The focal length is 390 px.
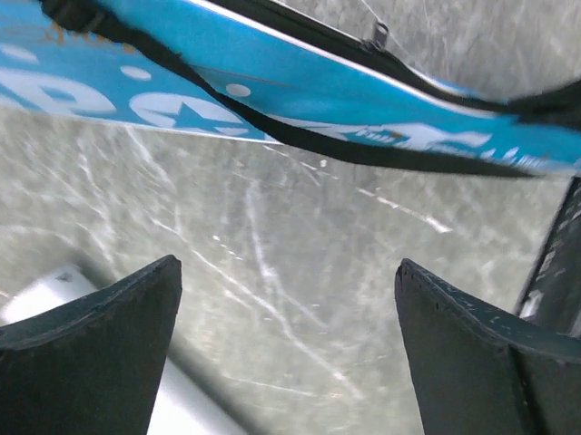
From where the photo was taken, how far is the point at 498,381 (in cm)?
6.9

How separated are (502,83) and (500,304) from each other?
23.3 cm

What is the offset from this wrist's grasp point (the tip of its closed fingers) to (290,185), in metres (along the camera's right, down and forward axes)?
(0.001, -0.050, 0.239)

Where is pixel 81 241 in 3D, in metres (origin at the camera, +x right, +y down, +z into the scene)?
(-0.197, 0.023, 0.376)

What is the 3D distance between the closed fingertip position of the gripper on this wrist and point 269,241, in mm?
241

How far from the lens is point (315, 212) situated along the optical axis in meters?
0.391

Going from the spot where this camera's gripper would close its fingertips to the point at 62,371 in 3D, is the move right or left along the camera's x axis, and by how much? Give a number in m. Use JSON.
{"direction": "left", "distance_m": 0.044}

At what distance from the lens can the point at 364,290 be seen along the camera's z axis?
398mm

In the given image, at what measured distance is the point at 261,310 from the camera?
15.42 inches

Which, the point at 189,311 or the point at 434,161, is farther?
the point at 189,311

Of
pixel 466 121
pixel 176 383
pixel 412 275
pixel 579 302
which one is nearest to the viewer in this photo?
pixel 412 275

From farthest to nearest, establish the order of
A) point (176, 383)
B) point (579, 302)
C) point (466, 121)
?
point (579, 302) > point (176, 383) > point (466, 121)

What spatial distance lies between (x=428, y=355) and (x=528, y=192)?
37.4 centimetres

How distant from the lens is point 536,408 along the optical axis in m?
0.059

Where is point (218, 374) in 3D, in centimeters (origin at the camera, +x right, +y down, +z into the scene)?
(-7.2, 15.7, 39.1)

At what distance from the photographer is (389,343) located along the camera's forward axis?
0.403 meters

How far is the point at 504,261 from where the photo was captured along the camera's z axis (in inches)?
16.09

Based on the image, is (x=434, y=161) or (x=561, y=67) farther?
(x=561, y=67)

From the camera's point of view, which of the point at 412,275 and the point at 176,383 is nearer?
the point at 412,275

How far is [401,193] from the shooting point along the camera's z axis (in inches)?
15.62

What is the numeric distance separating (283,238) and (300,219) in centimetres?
2.5

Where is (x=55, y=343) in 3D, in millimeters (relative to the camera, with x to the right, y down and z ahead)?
(-44, 24, 75)

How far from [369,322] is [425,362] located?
0.980 ft

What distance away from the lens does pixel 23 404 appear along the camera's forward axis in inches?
2.65

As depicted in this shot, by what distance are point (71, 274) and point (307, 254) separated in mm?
225

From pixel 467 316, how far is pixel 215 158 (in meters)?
0.324

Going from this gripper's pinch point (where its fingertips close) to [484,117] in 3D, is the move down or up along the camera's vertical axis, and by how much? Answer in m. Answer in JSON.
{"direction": "up", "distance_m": 0.081}
